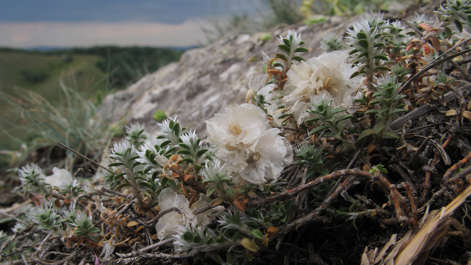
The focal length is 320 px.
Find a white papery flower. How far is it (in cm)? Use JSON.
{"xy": [320, 81], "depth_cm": 11.1}
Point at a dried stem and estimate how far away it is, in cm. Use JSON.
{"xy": [311, 185], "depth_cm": 9.9}
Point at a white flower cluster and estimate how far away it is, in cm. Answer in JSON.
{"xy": [249, 144], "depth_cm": 9.7}
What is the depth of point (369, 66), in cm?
11.0
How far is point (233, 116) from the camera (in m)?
0.101
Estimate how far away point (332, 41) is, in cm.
14.7
